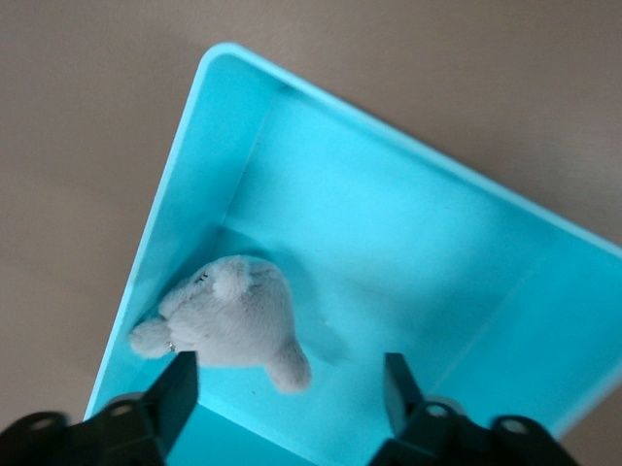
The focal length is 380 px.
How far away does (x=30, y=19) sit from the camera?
0.888 feet

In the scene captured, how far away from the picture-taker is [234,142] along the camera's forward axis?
23.6cm

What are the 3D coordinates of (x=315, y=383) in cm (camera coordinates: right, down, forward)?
(0.1, 13.2, 33.7)

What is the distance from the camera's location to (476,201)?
26.3 centimetres

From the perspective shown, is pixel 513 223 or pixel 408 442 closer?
pixel 408 442

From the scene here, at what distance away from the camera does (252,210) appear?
0.292 m

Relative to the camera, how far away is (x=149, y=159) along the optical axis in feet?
0.960

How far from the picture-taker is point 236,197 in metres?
0.289

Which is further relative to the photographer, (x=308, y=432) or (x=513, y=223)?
(x=308, y=432)

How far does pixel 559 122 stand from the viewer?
0.240 meters

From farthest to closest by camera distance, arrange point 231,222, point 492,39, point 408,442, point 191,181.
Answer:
point 231,222
point 492,39
point 191,181
point 408,442

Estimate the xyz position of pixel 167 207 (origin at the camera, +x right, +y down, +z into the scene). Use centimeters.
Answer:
(-7.8, -1.6, 20.1)

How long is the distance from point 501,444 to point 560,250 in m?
0.202

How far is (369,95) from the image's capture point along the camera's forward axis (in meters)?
0.252

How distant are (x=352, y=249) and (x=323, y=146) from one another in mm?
80

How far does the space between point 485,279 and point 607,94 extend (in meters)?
0.140

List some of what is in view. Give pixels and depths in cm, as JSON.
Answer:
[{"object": "small grey plush toy", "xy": [228, 320], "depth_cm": 24.3}]

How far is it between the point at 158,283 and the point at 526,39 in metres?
0.276
